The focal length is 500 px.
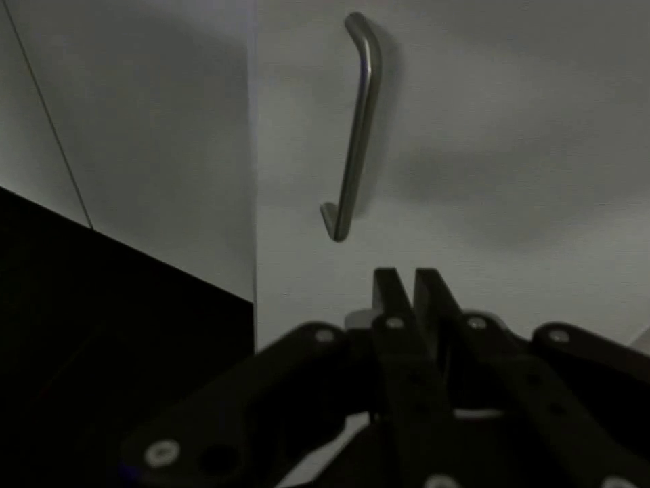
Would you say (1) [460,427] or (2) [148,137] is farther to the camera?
(2) [148,137]

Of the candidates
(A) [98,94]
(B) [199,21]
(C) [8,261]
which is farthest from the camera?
(C) [8,261]

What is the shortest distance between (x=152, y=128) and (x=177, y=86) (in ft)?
0.325

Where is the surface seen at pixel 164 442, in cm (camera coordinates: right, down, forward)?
(-2.8, 3.4, 8.5)

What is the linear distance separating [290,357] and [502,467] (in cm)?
4.8

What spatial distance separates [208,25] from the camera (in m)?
0.523

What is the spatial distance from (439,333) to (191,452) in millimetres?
79

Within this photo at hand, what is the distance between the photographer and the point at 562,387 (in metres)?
0.096

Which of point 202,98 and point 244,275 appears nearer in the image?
point 202,98

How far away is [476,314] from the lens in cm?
13.1

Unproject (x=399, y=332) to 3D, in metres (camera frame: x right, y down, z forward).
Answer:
(0.018, 0.022, 0.123)

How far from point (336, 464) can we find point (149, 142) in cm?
68.7

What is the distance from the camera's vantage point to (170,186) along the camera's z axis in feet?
2.461

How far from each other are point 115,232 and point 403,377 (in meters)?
0.932

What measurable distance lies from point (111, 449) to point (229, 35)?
27.11 inches

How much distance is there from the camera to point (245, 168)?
65.0cm

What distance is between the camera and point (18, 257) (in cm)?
102.1

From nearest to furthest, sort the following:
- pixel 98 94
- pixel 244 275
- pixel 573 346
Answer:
pixel 573 346
pixel 98 94
pixel 244 275

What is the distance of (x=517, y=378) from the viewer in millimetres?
98

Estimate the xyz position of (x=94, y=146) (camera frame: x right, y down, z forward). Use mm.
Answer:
(-356, -151, 761)

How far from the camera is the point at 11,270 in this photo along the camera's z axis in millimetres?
1003

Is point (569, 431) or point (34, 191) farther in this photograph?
point (34, 191)

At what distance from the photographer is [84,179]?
2.767 ft
